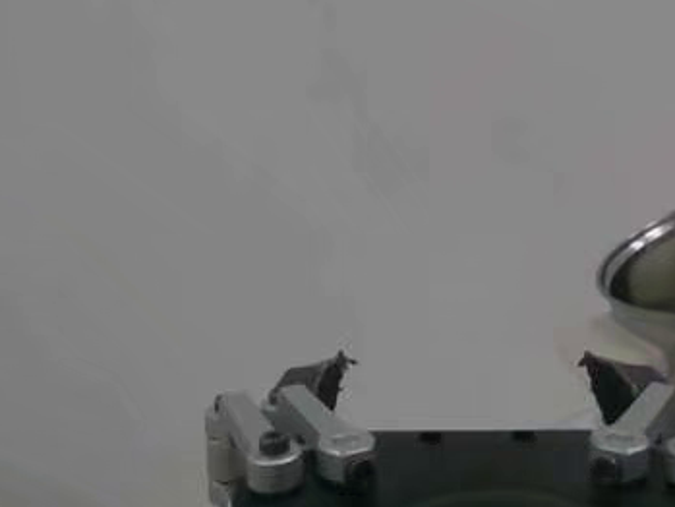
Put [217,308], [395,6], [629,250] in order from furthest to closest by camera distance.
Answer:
[217,308] → [395,6] → [629,250]

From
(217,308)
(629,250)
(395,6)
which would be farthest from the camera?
(217,308)

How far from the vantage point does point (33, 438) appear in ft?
2.307

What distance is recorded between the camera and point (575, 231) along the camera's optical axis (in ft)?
2.135

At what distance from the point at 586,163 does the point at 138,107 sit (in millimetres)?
453

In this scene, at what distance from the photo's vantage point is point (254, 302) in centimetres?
67.3

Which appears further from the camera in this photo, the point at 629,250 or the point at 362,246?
the point at 362,246

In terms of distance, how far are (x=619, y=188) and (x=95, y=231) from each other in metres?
0.535

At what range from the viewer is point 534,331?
675 mm

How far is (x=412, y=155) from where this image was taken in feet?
2.098

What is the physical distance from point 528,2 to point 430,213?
235 millimetres

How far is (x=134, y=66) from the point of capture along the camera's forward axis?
2.067 ft

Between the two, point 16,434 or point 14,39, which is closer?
point 14,39

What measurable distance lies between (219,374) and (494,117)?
387mm

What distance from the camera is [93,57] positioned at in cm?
62.9

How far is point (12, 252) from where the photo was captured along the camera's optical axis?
666mm

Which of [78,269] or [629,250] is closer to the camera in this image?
[629,250]

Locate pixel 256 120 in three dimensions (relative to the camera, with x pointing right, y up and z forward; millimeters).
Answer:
(-78, 130, 637)

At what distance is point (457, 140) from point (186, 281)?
30.8 cm

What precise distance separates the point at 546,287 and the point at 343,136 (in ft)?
0.879

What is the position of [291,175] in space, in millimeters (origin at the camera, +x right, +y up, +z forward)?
(-44, 79, 647)

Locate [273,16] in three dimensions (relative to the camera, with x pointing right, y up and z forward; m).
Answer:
(-0.060, 0.228, 0.617)

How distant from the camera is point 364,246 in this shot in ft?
2.163
